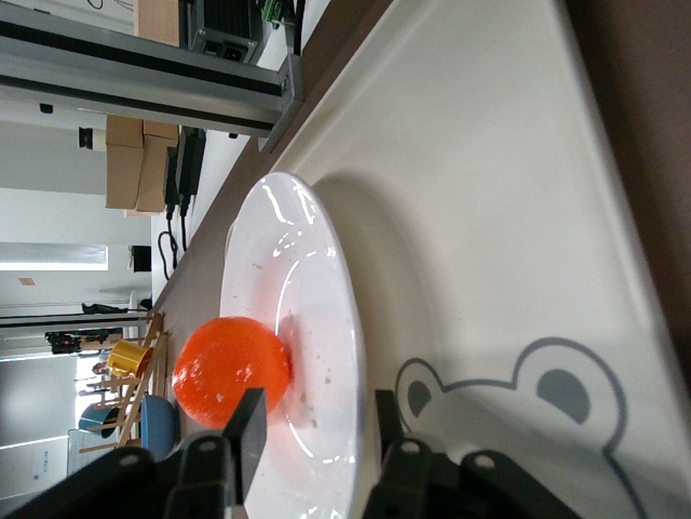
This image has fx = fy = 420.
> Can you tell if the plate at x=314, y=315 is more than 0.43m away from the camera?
No.
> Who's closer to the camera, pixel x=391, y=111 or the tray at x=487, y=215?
The tray at x=487, y=215.
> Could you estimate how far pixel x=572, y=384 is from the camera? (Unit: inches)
Roughly 4.9in.
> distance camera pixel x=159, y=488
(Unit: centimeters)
Roughly 10.6cm.
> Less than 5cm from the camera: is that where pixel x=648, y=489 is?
No.
